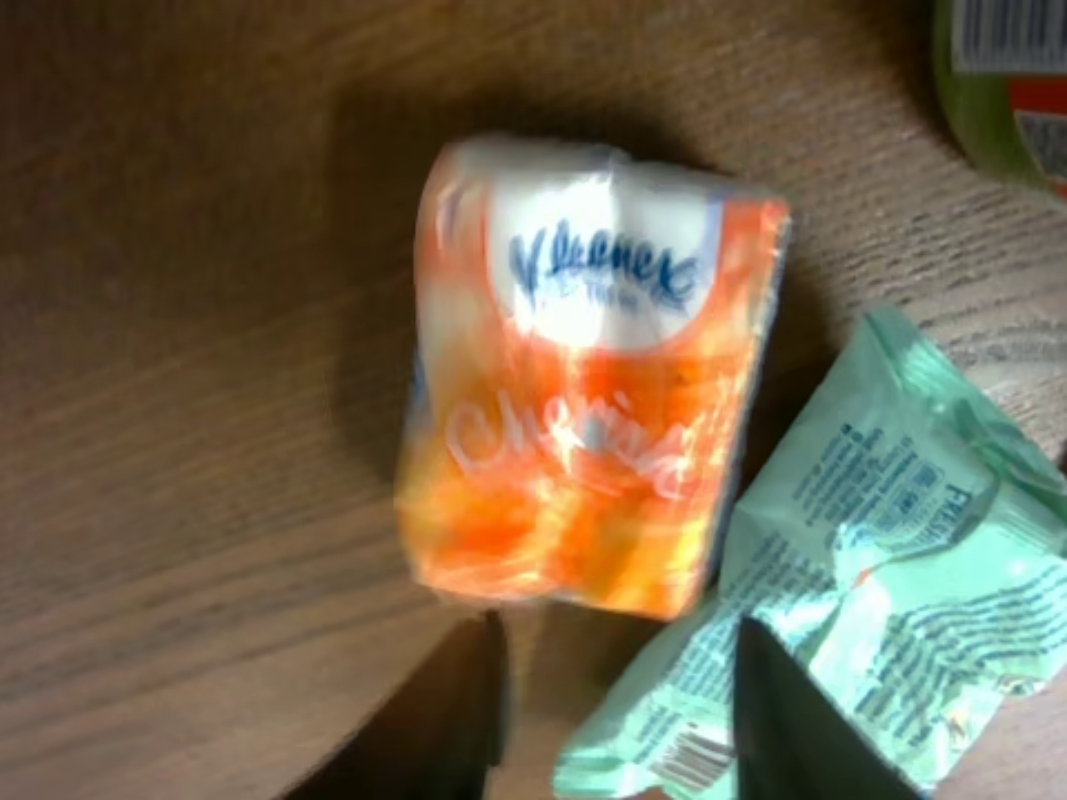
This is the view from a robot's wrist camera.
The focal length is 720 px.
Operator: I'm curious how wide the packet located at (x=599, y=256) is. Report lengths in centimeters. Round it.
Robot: approximately 5 centimeters
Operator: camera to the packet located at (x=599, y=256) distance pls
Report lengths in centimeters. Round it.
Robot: approximately 9 centimeters
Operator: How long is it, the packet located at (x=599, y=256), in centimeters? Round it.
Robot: approximately 7 centimeters
